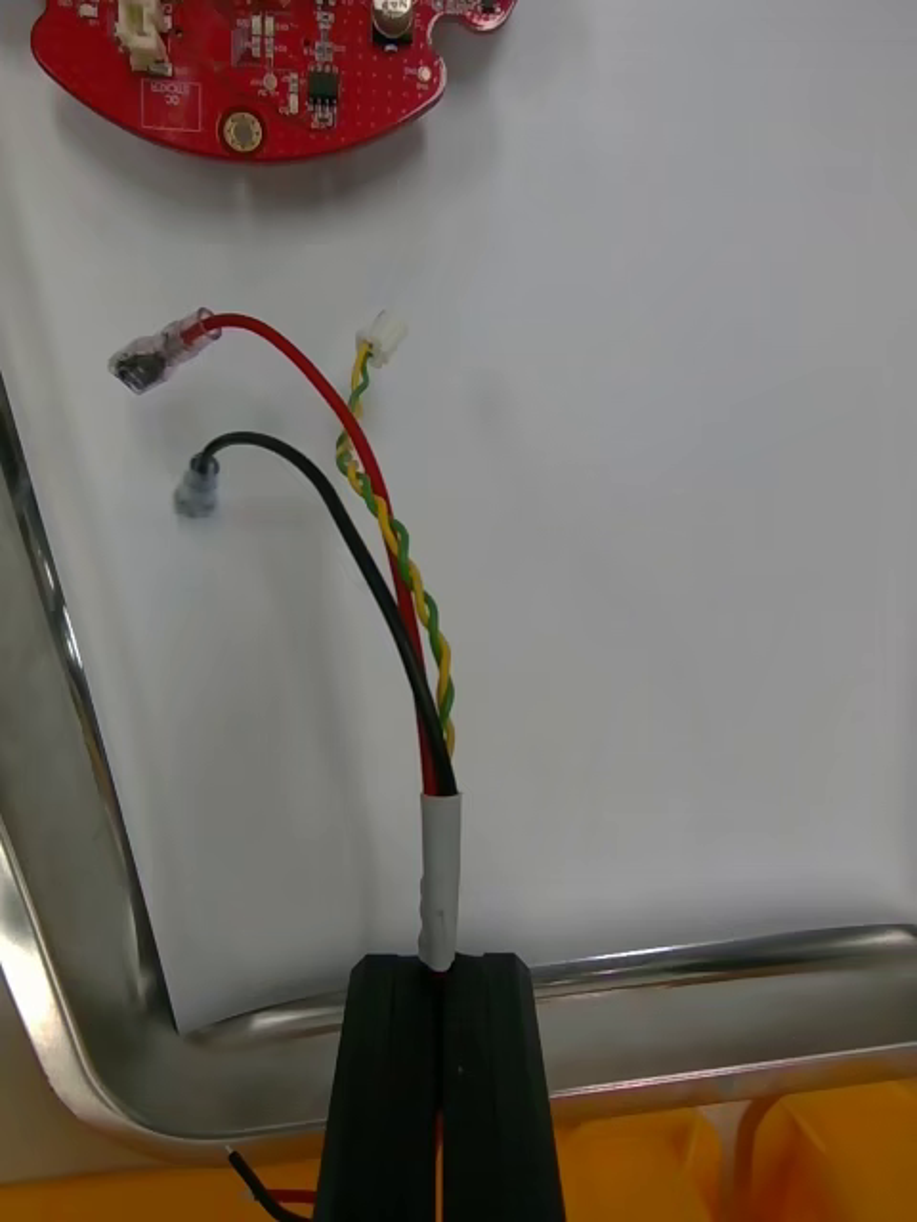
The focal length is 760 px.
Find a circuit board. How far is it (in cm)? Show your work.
Location: (205, 79)
Edge pixels: (56, 81), (444, 81)
Size in the image = 444 - 56 = 388 px
True size ~ 6.2 cm
Distance = focal length * true size / size in the image = 760 * 6.2 / 388 = 12.1 cm
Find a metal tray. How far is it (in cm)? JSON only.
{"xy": [77, 951], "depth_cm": 16.4}
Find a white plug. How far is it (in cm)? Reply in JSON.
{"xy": [383, 337], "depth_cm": 14.7}
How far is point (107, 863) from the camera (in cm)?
17.3
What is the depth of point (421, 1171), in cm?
7.3
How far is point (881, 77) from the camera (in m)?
0.138
